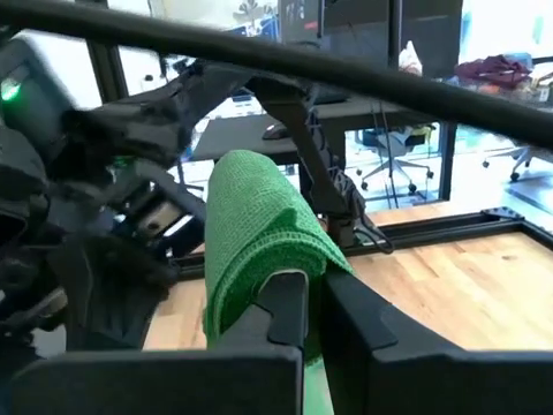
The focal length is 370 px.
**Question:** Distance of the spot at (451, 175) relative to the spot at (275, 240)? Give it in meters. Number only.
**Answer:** 2.725

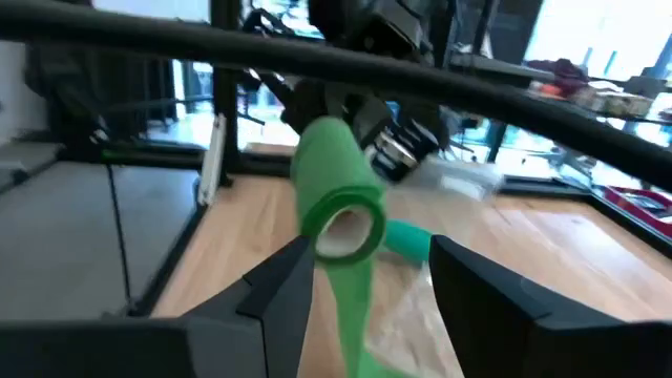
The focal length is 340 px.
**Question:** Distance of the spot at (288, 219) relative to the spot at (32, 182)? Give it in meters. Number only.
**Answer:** 2.125

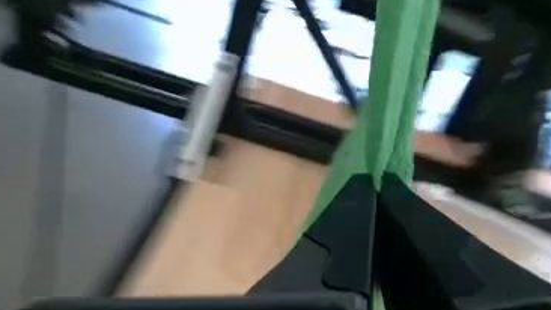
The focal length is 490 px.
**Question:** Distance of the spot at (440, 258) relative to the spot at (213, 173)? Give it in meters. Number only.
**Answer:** 0.492

